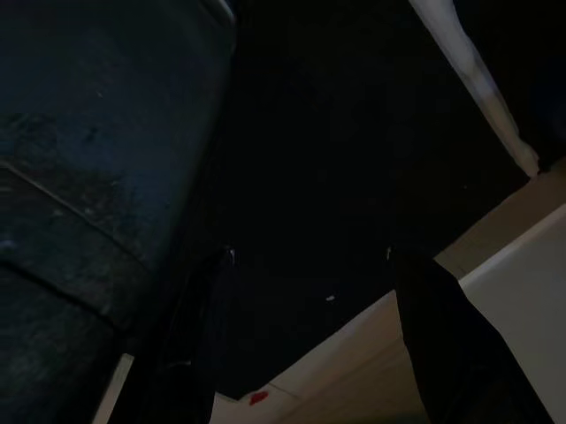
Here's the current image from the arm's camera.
Seen from the camera, point (459, 244) lies at a depth of 0.879 m.
Along the camera's viewing axis, point (528, 215) is 0.809 m out.
In this photo, of point (501, 102) and point (470, 273), the more distant one is point (470, 273).
Of point (274, 376) and point (434, 240), the camera is farther from point (274, 376).
Seen from the camera, point (529, 162) lies at a depth of 0.804 m.
Point (501, 102) lies at a distance from point (528, 215) of about 0.273 m.
